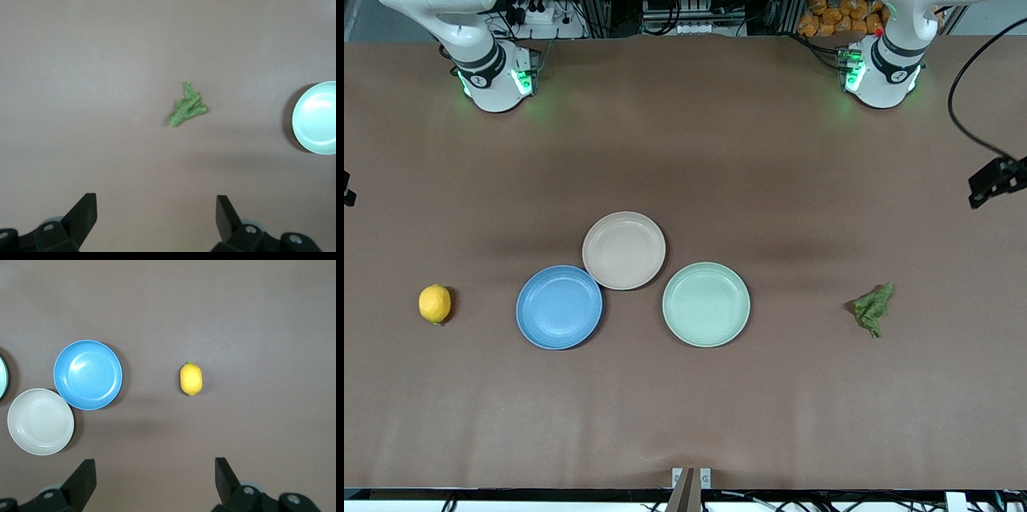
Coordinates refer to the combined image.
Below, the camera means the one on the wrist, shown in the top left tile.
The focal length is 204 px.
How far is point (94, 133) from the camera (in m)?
0.58
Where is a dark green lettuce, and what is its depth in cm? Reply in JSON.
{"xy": [187, 106], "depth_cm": 54.9}
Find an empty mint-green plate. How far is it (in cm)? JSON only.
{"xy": [316, 118], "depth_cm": 56.4}
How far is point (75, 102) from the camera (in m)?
0.57
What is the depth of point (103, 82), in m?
0.56
